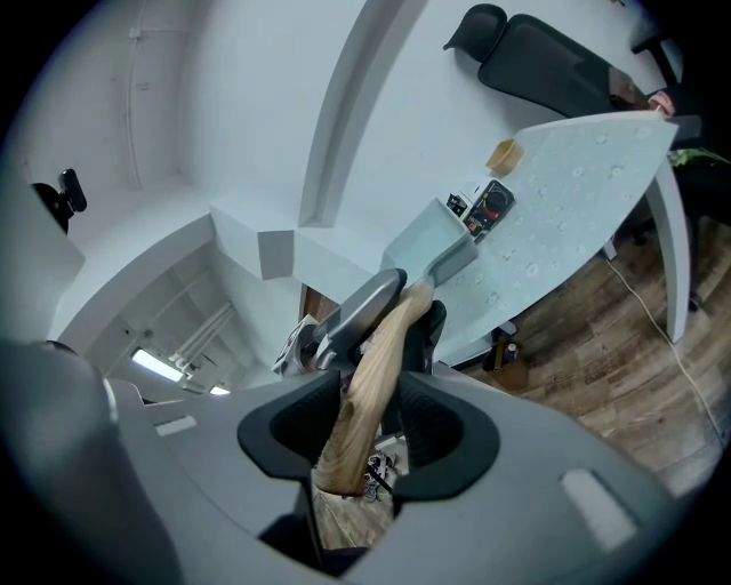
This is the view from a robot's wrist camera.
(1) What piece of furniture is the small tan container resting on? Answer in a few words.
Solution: The pale patterned table
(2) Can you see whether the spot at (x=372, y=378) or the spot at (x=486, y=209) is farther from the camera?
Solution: spot at (x=486, y=209)
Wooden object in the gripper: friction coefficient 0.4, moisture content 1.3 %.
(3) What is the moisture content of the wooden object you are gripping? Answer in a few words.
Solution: 1.3 %
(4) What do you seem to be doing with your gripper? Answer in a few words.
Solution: Holding a wooden object
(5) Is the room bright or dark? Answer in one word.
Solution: Bright
